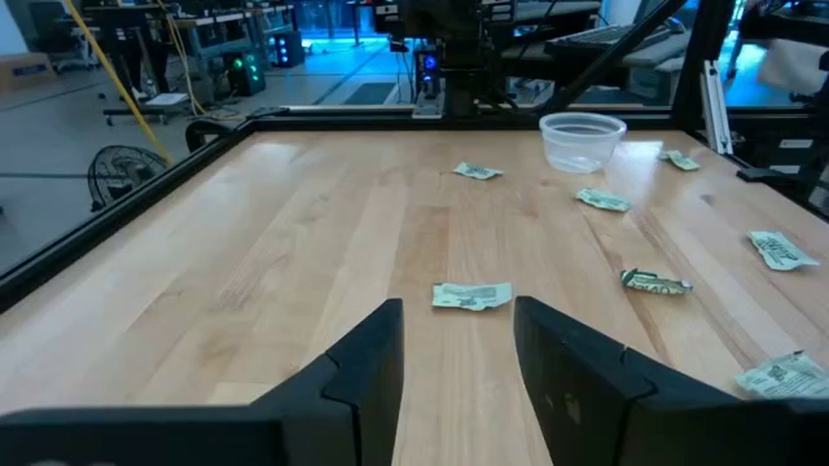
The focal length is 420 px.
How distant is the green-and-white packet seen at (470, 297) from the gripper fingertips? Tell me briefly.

22.1 centimeters, roughly.

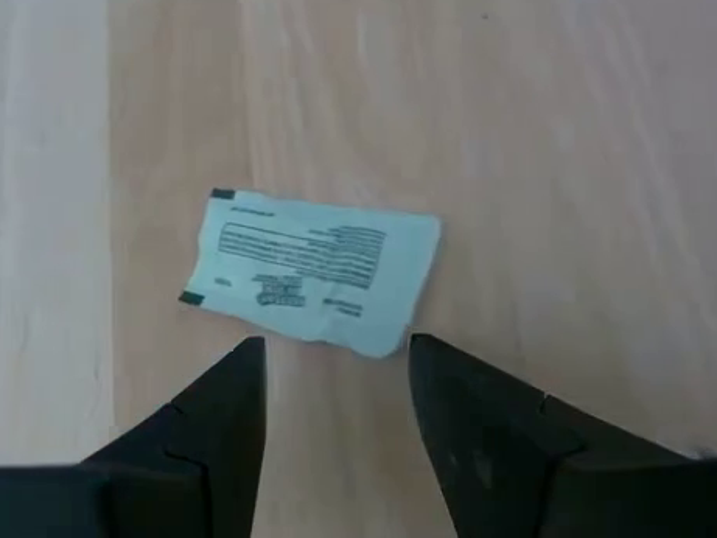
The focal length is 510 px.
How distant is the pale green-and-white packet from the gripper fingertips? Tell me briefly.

2.4 centimeters, roughly.

